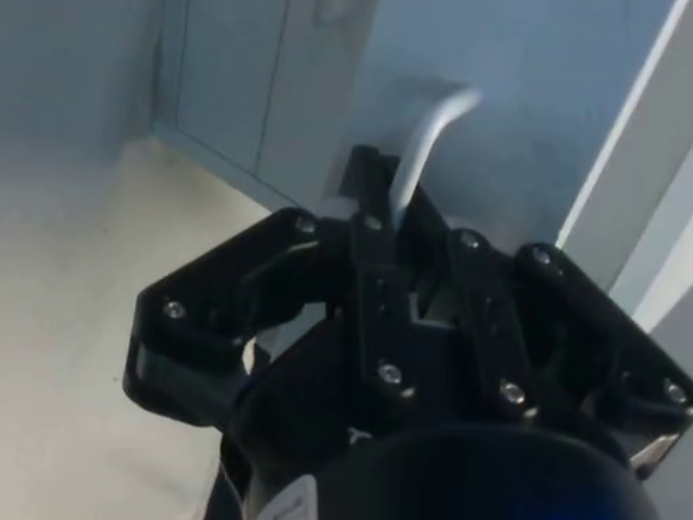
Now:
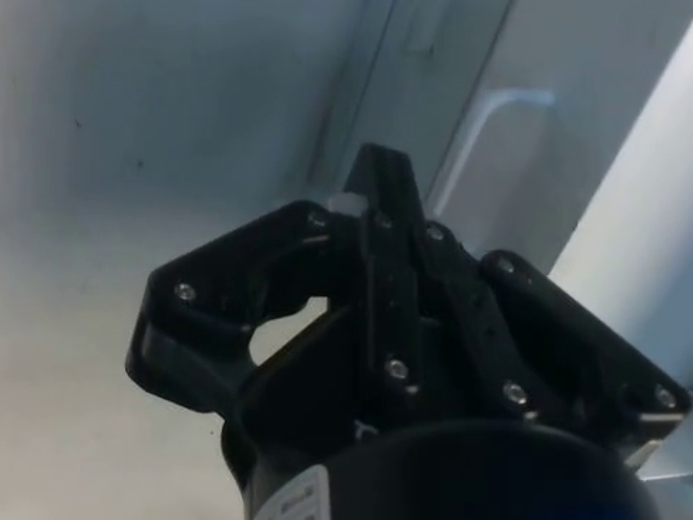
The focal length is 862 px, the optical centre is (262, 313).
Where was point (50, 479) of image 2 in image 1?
out of view
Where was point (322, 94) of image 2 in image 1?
[146, 21]
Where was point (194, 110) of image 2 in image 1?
[6, 60]
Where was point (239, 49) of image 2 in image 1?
out of view
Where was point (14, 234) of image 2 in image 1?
out of view
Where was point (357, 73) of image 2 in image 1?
out of view
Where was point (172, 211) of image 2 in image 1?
[11, 168]
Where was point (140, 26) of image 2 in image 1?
out of view
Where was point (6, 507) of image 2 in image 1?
out of view
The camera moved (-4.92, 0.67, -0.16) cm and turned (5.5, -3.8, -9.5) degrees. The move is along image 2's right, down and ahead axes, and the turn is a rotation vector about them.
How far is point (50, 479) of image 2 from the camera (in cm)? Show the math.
Same point in image 1: out of view, so can't triangulate
Depth by eye ≈ 65.7 cm
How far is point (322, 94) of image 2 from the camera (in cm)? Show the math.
Same point in image 1: (146, 21)
Lens distortion: small
Corrected for the turn = (146, 21) rotated by (-5.5, 3.8, 9.5) degrees = (247, 102)
Parallax in x = 247 − 322 = -75 px
Pixels from centre = 247 − 262 = -15 px
Depth = (focal length × move right − pixels from centre × move ahead) ÷ parallax = (862 × (-4.92) − (-15) × (-0.16)) ÷ (-75) = (-4241.04 − 2.4) ÷ (-75) = -4243.44 ÷ (-75) = 56.6 cm
